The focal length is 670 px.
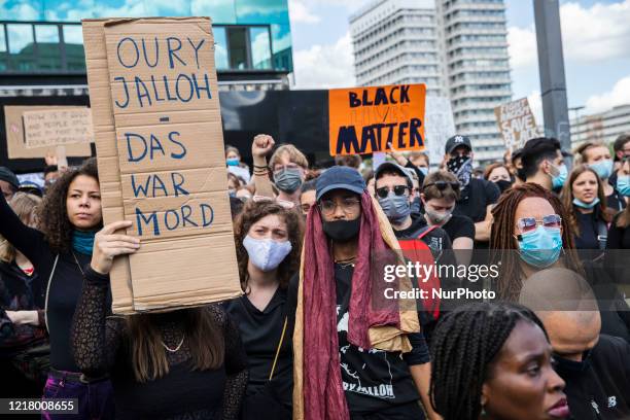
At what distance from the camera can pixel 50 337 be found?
312 cm

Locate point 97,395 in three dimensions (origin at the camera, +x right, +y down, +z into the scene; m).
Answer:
(-1.01, 0.86, 3.07)

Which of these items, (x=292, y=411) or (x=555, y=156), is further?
(x=555, y=156)

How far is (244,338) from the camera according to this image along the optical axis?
3.42 metres

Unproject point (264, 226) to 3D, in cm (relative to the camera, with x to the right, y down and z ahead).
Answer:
(-28, 9, 368)

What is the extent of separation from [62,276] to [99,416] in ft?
2.22

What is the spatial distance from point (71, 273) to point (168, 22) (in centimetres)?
139

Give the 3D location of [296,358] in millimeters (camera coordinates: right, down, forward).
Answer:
(-83, 689, 3080)

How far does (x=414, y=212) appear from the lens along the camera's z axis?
4.73 meters

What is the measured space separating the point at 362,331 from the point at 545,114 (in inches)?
222

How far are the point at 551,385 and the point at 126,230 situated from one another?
58.8 inches

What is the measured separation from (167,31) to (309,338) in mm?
1467

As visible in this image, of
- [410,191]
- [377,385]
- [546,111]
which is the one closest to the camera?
[377,385]

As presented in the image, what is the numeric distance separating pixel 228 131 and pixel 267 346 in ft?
40.5

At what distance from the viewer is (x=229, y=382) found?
292cm

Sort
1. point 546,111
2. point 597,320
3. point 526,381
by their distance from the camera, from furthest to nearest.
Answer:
point 546,111 → point 597,320 → point 526,381

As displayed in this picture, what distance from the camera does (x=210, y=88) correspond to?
8.13 ft

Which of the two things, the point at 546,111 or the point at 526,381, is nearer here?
the point at 526,381

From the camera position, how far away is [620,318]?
2789mm

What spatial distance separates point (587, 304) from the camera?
234 centimetres

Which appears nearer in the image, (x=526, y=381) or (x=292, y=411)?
(x=526, y=381)

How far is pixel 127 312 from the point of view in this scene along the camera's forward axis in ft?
7.71

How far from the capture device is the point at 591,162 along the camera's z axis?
684 cm
